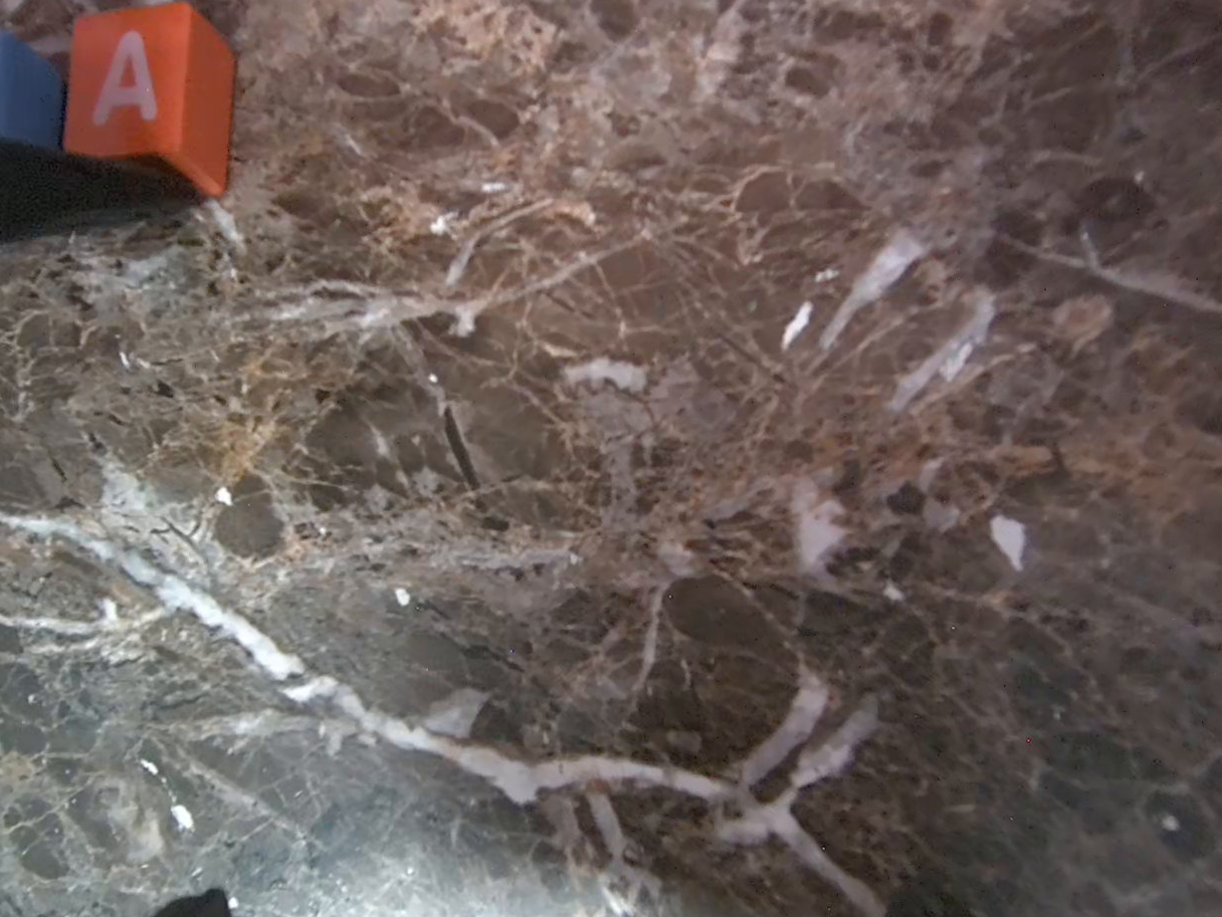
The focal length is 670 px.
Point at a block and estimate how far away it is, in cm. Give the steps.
Position in the image: (153, 68)
Opposite edges: (145, 157), (159, 5)
Span in the image = √((159 − 145)² + (157 − 5)²) = 153 px
Real span ≈ 3.0 cm
Distance from the camera = focal length × real span / span in the image = 670 × 3.0 / 153 = 13.1 cm
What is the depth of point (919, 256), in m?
0.119
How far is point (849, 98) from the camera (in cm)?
12.3
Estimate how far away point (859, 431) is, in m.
0.120
